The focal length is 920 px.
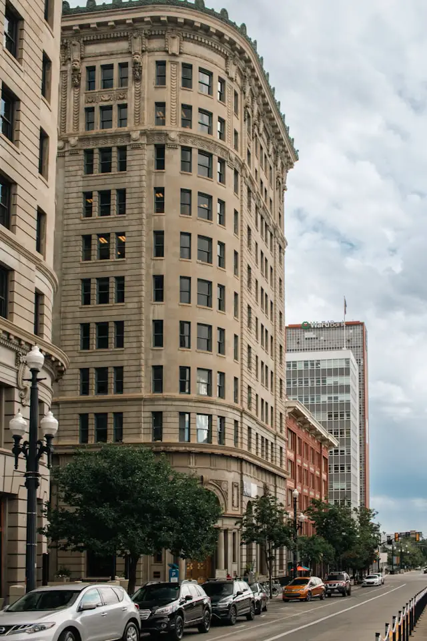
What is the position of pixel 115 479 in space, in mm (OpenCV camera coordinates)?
(-4124, 6669, 38500)

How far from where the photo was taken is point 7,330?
33.2m

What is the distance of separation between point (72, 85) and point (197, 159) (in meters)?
10.8

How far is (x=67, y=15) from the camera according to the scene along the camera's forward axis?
6806cm

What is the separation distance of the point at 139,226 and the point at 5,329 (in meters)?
32.2

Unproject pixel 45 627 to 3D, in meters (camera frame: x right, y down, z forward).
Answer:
(-3.46, 6.32, 18.94)

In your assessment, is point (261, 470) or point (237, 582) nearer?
point (237, 582)

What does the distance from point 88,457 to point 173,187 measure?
95.4 ft

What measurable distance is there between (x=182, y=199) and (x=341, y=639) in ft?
139

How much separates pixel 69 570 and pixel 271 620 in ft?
81.3

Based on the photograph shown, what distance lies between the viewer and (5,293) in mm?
34875

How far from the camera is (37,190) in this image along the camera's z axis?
38250mm

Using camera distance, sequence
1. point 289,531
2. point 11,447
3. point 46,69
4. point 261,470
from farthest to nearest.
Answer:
point 261,470, point 289,531, point 46,69, point 11,447

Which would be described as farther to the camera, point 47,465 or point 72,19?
point 72,19

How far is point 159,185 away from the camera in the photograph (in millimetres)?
65188

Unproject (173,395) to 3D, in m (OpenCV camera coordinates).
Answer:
(-2.72, 5.06, 61.91)

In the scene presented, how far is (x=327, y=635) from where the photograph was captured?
29.2 m

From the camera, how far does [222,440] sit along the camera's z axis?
6475 cm

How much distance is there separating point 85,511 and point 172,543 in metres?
4.37

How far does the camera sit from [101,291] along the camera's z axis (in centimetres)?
6456

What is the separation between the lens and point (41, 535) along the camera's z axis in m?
39.5

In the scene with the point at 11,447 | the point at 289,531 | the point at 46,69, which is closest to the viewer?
the point at 11,447
